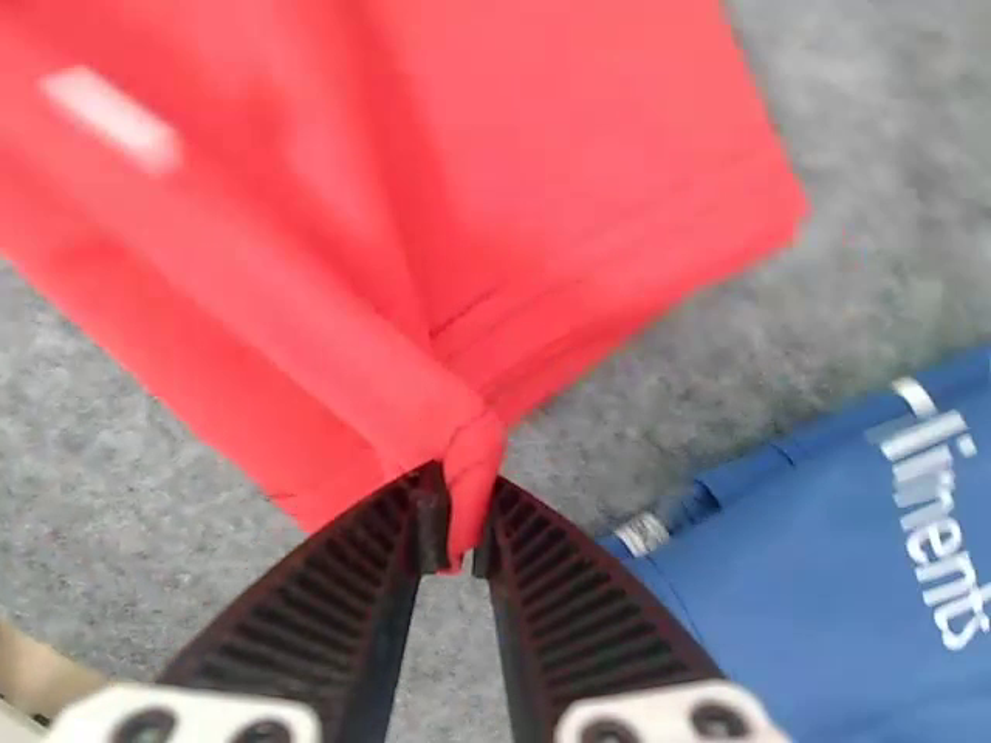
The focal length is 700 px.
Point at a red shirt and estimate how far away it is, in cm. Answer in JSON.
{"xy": [389, 232], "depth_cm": 14.9}
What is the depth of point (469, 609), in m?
0.20
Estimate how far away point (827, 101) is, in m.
0.16
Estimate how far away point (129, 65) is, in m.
0.14
